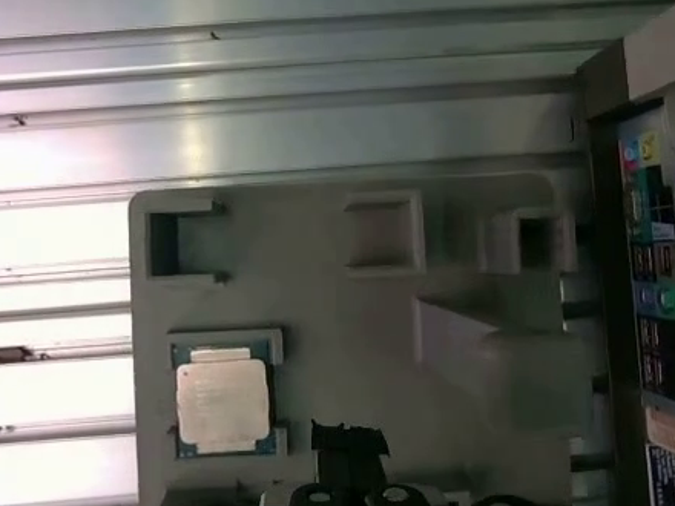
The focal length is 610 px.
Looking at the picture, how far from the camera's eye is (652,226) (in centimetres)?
28.6

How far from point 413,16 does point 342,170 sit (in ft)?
0.297

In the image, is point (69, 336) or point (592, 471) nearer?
point (69, 336)

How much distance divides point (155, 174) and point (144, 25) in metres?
0.078

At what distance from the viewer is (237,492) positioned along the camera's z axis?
0.991 feet

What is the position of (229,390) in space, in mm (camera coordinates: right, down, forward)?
(-51, 65, 289)

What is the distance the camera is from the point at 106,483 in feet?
1.004

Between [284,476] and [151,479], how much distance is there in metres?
0.066

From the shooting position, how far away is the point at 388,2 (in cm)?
31.4

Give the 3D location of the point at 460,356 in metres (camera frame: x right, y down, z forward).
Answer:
(0.047, 0.040, 0.238)

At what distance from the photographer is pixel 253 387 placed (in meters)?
0.290

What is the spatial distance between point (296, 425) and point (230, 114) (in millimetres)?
161

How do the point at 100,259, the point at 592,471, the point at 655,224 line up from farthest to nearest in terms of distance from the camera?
1. the point at 592,471
2. the point at 100,259
3. the point at 655,224

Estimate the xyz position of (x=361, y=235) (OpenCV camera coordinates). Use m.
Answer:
(0.012, -0.009, 0.307)

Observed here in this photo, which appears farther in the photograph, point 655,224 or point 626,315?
point 626,315

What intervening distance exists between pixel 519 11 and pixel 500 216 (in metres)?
0.119

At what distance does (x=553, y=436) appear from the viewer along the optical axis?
0.574ft

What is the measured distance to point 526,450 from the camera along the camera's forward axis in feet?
1.039

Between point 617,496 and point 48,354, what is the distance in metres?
0.299

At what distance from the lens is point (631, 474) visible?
31.3 cm

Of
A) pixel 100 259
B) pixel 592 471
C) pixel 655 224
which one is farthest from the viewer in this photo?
pixel 592 471

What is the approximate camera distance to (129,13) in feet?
0.999
